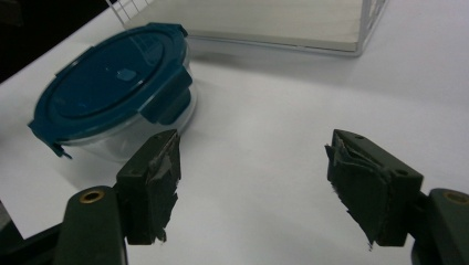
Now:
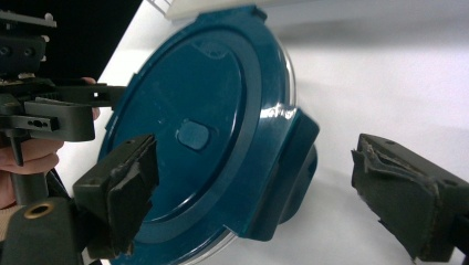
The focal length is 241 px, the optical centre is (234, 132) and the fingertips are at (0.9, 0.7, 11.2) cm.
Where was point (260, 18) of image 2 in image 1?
[182, 33]
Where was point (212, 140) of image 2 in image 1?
[137, 77]
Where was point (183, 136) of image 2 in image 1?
[120, 75]
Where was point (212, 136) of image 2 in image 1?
[138, 76]
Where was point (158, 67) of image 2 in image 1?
[112, 46]
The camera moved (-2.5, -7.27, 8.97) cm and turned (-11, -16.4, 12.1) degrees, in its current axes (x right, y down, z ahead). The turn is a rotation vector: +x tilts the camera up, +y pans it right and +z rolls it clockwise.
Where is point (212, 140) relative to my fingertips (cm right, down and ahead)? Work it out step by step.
Match in image 1: (137, 77)
Lens distortion: small
Corrected for the turn = (137, 77) rotated by (11, 16.4, -12.1) degrees = (194, 47)
Parallax in y = 47 - 140 = -93 px
Pixels from centre = 47 - 132 = -85 px
Depth = (focal length * move down - pixels from centre * move ahead) / parallax = (241 * (-7.27) - (-85) * 8.97) / (-93) = (-1752.07 - (-762.45)) / (-93) = -989.62 / (-93) = 10.6 cm
Right of the camera = (x - centre x) * depth / focal length = (212 - 234) * 10.6 / 241 = -1.0 cm
Down from the camera = (y - centre y) * depth / focal length = (140 - 132) * 10.6 / 241 = 0.4 cm
Offset = (right, down, depth) - fingertips = (-1.0, 0.4, 10.6) - (0.9, 0.7, 11.2) = (-1.9, -0.3, -0.6) cm
Between the fingers? yes
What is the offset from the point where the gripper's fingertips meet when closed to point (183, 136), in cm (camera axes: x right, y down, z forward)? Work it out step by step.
Match in image 1: (120, 75)
Lens distortion: small
Corrected for the turn = (120, 75) rotated by (11, 16.4, -12.1) degrees = (179, 49)
Parallax in y = 49 - 136 = -87 px
Pixels from centre = 49 - 132 = -83 px
Depth = (focal length * move down - pixels from centre * move ahead) / parallax = (241 * (-7.27) - (-83) * 8.97) / (-87) = (-1752.07 - (-744.51)) / (-87) = -1007.56 / (-87) = 11.6 cm
Right of the camera = (x - centre x) * depth / focal length = (183 - 234) * 11.6 / 241 = -2.5 cm
Down from the camera = (y - centre y) * depth / focal length = (136 - 132) * 11.6 / 241 = 0.2 cm
Offset = (right, down, depth) - fingertips = (-2.5, 0.2, 11.6) - (0.9, 0.7, 11.2) = (-3.4, -0.5, 0.4) cm
Between the fingers? maybe
